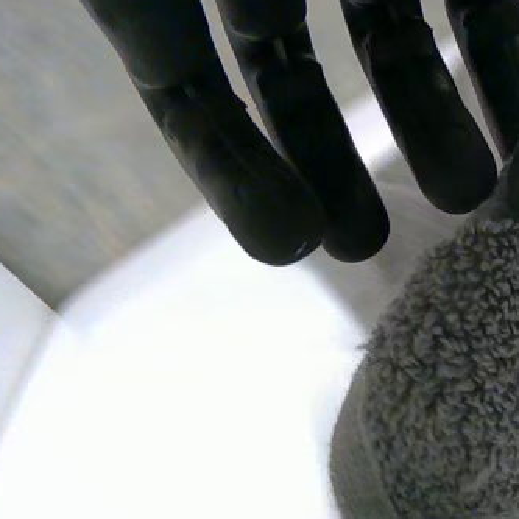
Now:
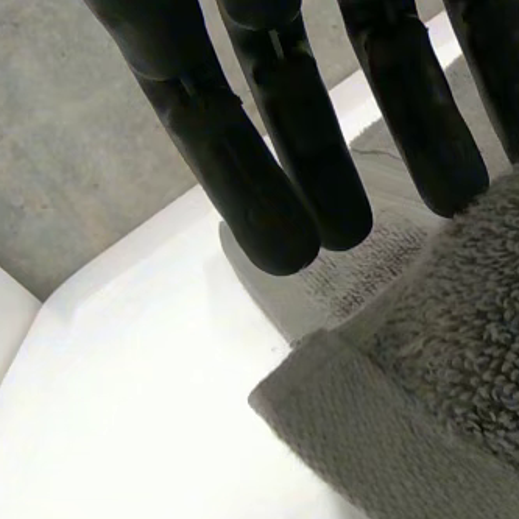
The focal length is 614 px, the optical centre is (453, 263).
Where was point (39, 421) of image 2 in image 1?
[55, 446]
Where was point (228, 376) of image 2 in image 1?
[247, 418]
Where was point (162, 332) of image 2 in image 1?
[180, 361]
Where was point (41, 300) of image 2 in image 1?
[56, 310]
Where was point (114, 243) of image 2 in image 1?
[128, 255]
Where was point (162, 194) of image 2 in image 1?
[178, 207]
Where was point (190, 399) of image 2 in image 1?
[209, 439]
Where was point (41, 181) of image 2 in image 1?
[58, 193]
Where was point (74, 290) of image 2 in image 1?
[88, 303]
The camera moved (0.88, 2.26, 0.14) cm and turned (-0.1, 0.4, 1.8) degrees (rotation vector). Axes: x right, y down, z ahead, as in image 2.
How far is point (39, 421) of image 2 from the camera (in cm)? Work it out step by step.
In image 1: (55, 446)
Lens distortion: small
With the camera's turn undone = (55, 446) rotated by (0.1, -0.4, -1.8) degrees = (55, 458)
Shift in y = 458 - 421 = 37 px
Pixels from centre = 458 - 263 = 195 px
Depth = (focal length × move down - pixels from centre × move ahead) / shift = (614 × 2.26 - 195 × 0.14) / 37 = (1387.64 - 27.3) / 37 = 1360.34 / 37 = 36.8 cm
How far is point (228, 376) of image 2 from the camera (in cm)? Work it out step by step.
In image 1: (247, 418)
Lens distortion: small
With the camera's turn undone = (247, 418) rotated by (0.1, -0.4, -1.8) degrees = (247, 424)
Shift in y = 424 - 376 = 48 px
Pixels from centre = 424 - 263 = 161 px
Depth = (focal length × move down - pixels from centre × move ahead) / shift = (614 × 2.26 - 161 × 0.14) / 48 = (1387.64 - 22.54) / 48 = 1365.1 / 48 = 28.4 cm
